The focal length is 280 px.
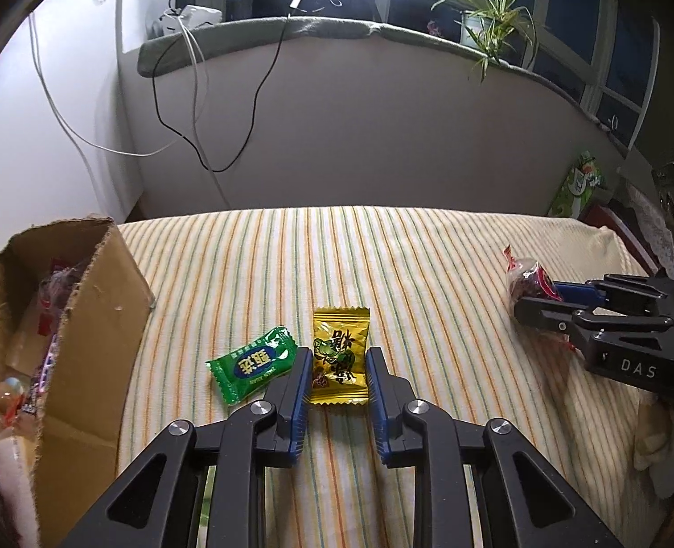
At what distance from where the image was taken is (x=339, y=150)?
0.510 metres

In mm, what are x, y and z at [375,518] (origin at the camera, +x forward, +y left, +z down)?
(83, -17, 106)

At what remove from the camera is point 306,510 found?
0.276ft

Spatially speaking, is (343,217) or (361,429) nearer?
(361,429)

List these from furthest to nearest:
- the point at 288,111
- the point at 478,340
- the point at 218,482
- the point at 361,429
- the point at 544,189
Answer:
the point at 544,189, the point at 288,111, the point at 478,340, the point at 361,429, the point at 218,482

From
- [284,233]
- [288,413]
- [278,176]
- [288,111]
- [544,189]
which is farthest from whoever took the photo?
[544,189]

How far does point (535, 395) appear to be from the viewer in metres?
0.124

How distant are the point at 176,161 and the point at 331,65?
0.348 metres

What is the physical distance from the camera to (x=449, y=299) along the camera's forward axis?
0.556ft

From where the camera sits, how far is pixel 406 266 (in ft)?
0.610

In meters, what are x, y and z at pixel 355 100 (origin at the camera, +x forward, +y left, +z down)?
(0.437, -0.034, -0.323)

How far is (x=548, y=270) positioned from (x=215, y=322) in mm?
274

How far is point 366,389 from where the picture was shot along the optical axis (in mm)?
110

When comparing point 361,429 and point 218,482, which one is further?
point 361,429

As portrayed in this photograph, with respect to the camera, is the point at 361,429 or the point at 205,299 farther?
the point at 205,299

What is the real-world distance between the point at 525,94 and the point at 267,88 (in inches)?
22.72

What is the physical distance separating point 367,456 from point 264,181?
0.533 m

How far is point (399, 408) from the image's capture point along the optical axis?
0.078m

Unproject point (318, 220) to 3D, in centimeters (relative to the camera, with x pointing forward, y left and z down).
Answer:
(21.1, 1.5, -4.2)

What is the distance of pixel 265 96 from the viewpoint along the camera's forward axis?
0.403 metres

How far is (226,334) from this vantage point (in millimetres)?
140

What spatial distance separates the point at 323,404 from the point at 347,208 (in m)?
0.160

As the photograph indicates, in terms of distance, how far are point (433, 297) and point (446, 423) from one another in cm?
11.0
